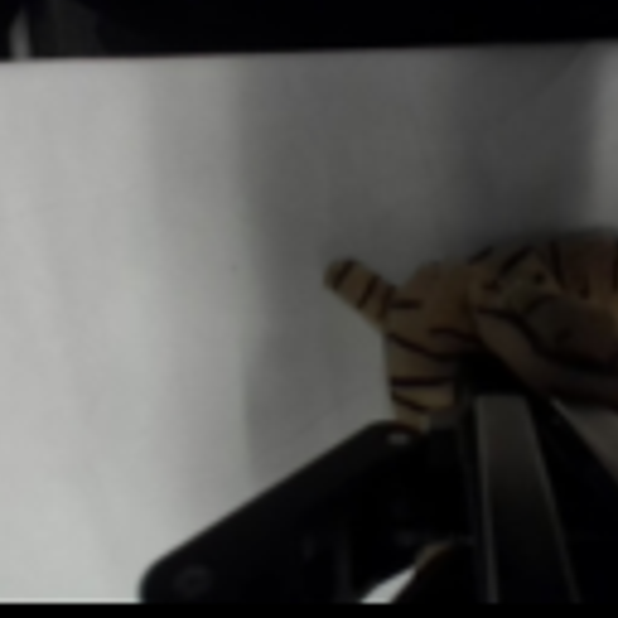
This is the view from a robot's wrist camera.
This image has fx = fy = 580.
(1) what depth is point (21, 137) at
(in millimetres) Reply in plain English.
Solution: Point (21, 137) has a depth from the camera of 185 millimetres.
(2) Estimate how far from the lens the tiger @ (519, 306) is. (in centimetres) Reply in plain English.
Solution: The distance from the camera to the tiger @ (519, 306) is 13.8 centimetres.
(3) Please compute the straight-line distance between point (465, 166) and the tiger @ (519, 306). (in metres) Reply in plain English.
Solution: The distance of point (465, 166) from the tiger @ (519, 306) is about 0.058 metres.
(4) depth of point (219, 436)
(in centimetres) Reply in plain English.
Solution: Relative to the camera, point (219, 436) sits at a depth of 20.4 centimetres.
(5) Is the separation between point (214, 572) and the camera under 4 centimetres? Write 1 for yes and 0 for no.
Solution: 0
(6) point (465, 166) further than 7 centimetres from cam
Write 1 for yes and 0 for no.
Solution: 1
